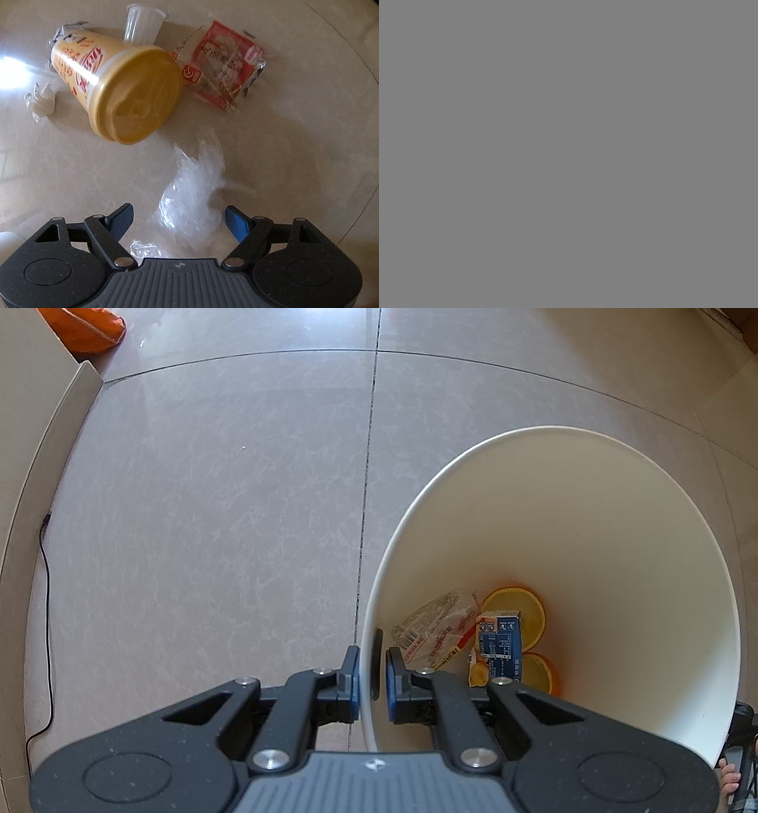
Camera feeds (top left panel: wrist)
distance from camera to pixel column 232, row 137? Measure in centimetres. 16.4 centimetres
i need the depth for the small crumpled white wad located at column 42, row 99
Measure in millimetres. 163 millimetres
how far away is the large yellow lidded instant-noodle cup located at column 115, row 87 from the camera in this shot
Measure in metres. 0.095 metres
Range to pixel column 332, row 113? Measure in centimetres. 14.7 centimetres
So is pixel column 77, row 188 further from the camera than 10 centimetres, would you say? Yep
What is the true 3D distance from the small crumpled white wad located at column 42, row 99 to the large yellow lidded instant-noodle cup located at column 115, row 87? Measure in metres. 0.152 metres
